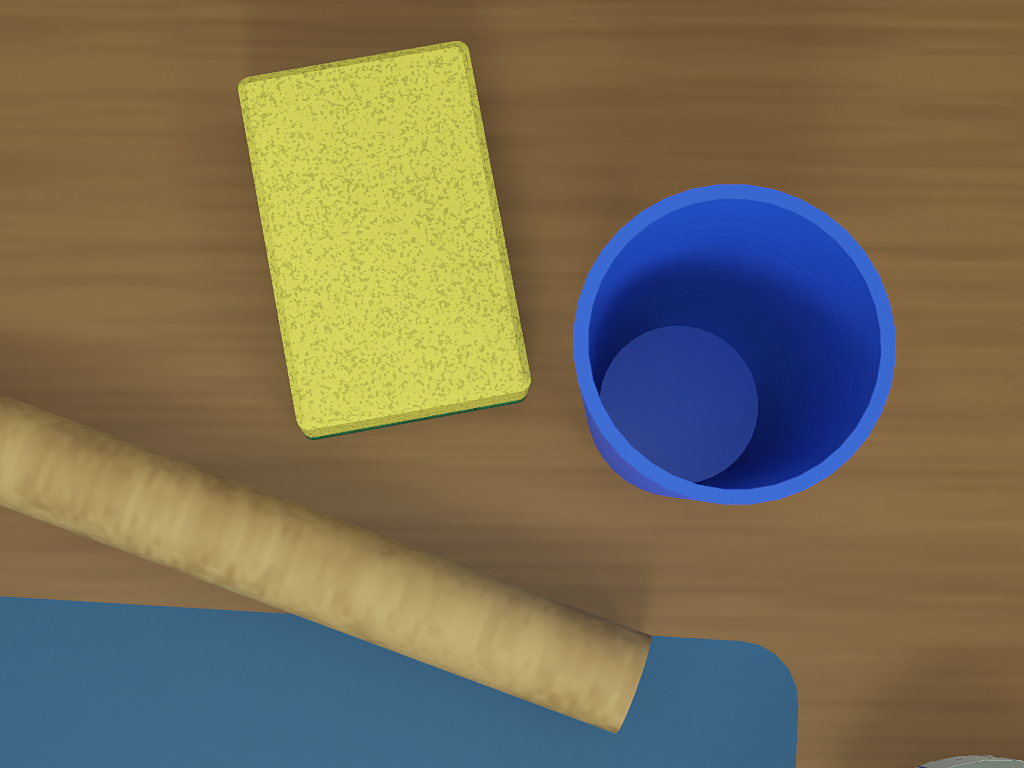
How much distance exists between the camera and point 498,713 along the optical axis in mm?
556

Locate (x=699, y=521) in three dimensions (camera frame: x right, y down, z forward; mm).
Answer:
(47, 34, 564)

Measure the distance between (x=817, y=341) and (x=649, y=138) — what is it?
0.314 ft

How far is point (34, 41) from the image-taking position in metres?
0.57

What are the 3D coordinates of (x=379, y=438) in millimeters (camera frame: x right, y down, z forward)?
(-33, 14, 564)

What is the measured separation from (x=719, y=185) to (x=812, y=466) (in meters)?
0.06

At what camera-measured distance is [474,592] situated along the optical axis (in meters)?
0.54

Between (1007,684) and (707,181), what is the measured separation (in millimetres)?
146

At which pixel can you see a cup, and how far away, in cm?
(732, 346), 56.4 cm

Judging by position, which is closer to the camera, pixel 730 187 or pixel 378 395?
pixel 730 187

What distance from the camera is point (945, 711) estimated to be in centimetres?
56.0

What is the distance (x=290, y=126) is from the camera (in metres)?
0.54

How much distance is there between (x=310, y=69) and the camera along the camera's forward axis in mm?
547

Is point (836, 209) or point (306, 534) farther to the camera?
point (836, 209)

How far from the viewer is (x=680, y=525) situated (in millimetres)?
563

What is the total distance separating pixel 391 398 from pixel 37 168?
11.2cm

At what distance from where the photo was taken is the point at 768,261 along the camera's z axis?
49.4 centimetres

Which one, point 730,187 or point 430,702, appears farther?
point 430,702
